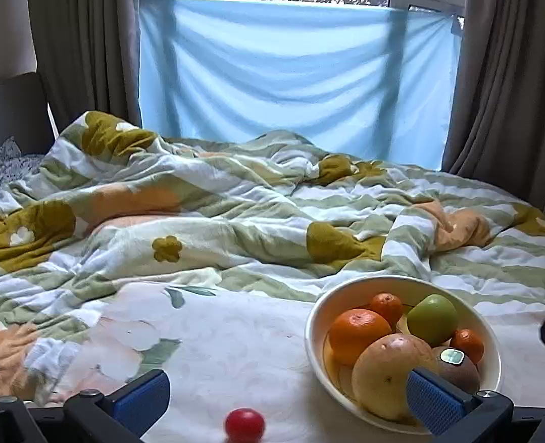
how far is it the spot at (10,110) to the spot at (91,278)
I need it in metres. Estimated: 0.970 metres.
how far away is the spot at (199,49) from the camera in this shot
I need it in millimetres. I'd estimate 1403 millimetres.
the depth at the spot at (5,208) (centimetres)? Close to 82.0 centimetres.
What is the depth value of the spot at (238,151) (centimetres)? 124.3 centimetres, roughly.
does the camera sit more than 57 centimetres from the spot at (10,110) Yes.
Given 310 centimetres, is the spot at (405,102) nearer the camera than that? Yes.
